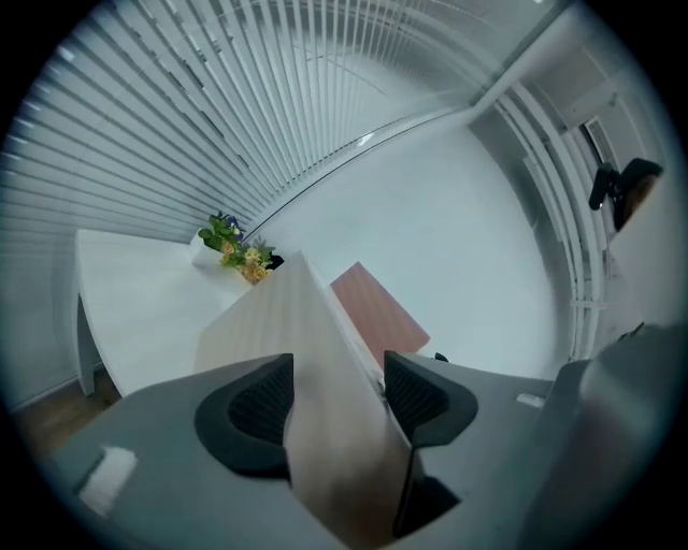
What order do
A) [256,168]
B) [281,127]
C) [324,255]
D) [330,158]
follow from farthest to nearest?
[324,255] → [330,158] → [256,168] → [281,127]

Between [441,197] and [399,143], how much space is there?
18.13 inches

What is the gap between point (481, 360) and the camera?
965 mm

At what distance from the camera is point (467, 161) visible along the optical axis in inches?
35.62

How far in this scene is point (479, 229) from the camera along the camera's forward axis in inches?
36.56

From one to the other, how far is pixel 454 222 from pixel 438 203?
16.5 cm

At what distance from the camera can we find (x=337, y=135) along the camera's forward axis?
44.2 centimetres

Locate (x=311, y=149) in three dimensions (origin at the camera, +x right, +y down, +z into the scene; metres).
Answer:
(-0.107, -0.388, 0.438)

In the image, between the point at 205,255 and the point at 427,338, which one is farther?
the point at 205,255

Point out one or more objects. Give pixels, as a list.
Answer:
- beige binder [312, 366]

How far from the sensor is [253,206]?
0.480 metres

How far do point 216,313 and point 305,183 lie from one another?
509 mm

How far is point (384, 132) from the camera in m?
0.559

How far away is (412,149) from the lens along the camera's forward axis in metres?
0.856

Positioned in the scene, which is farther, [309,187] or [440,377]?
[309,187]

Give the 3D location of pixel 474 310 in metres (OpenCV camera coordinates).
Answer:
(0.899, 0.273, 0.938)

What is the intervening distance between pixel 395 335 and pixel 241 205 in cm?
54.1

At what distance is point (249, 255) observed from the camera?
0.465 meters
